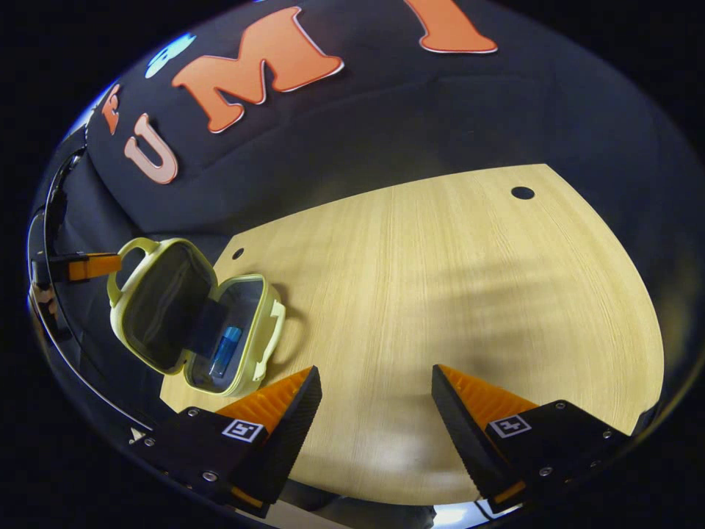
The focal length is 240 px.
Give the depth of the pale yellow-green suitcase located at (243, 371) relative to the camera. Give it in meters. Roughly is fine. The depth is 0.31m.
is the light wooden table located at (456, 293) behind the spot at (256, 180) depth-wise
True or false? False
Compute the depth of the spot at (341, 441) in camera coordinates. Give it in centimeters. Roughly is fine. Somewhere near 24cm.
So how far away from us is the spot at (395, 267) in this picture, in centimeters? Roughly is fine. The depth is 42cm.
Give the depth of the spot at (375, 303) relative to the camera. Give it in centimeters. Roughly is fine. Maybe 39cm.
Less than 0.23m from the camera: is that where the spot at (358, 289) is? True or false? False
